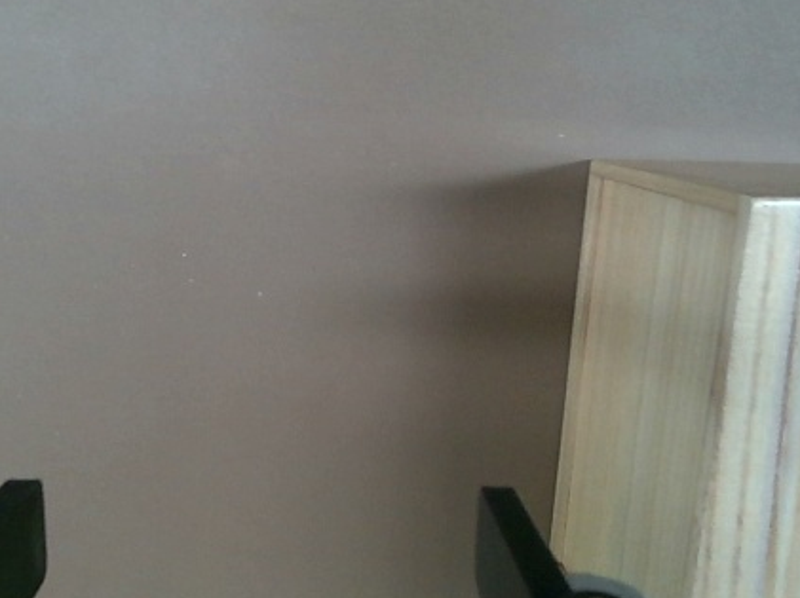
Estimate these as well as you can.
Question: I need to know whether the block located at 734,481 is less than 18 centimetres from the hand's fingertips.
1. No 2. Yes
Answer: 1

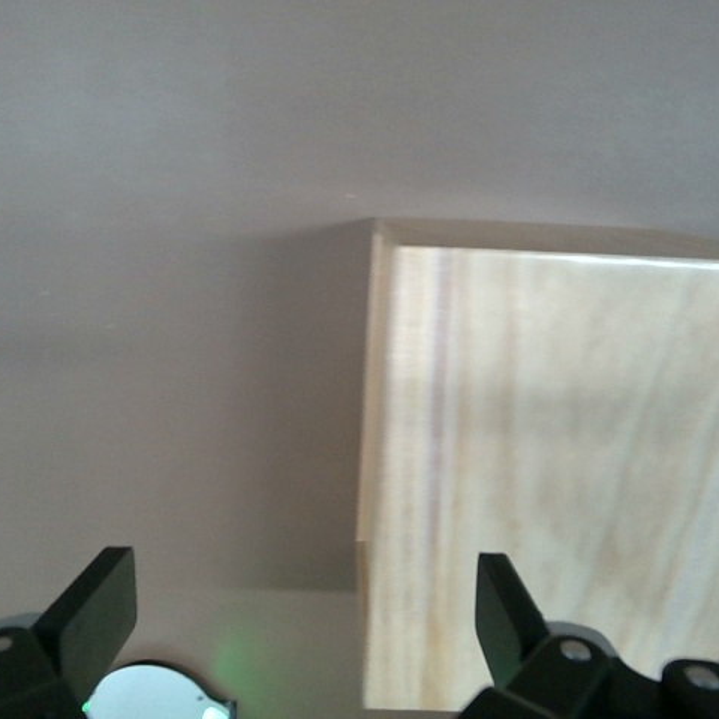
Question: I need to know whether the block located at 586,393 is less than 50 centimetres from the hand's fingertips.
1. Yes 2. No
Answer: 1

